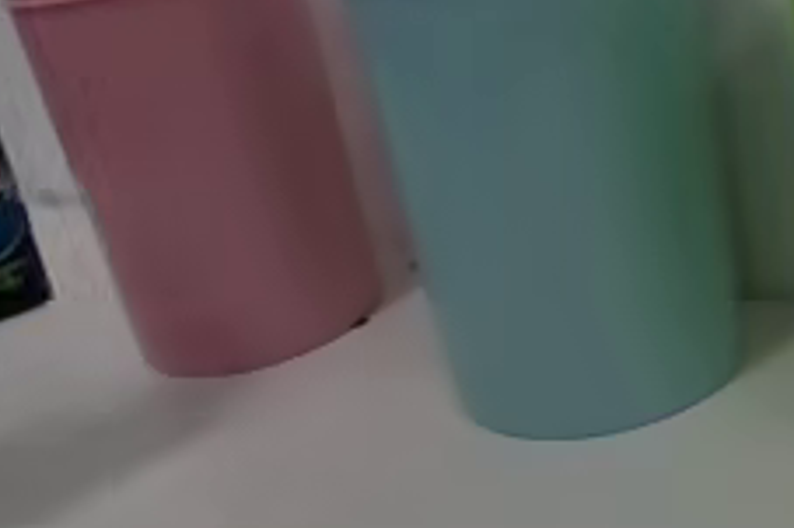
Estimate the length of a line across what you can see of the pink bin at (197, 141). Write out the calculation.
Real size ~ 14.6 cm
Edges: (83, 190), (339, 119)
Size in the image = sqrt((339 - 83)**2 + (190 - 119)**2) = 266 px
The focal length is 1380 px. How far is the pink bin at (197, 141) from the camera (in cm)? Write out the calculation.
Distance from the camera = focal length * real size / size in the image = 1380 * 14.6 / 266 = 75.7 cm
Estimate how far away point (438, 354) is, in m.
0.755
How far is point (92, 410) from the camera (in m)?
0.777
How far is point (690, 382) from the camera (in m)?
0.642
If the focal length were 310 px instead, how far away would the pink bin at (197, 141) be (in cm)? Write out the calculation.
Distance from the camera = focal length * real size / size in the image = 310 * 14.6 / 266 = 17.0 cm
